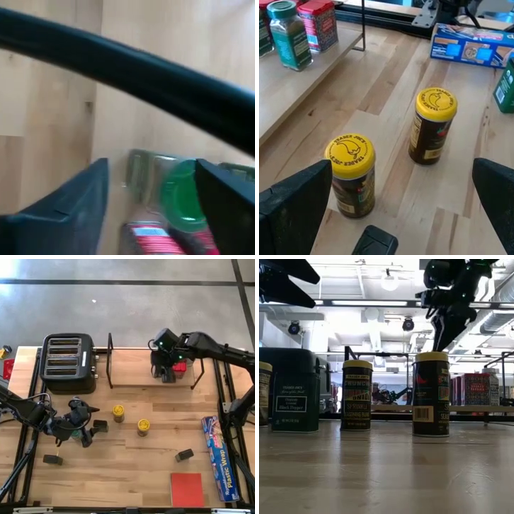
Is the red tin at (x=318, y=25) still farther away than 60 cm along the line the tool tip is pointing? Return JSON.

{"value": false}

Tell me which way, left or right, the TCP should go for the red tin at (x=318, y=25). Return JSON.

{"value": "left"}

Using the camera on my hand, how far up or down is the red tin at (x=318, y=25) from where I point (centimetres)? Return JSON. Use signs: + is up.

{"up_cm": 9.2}

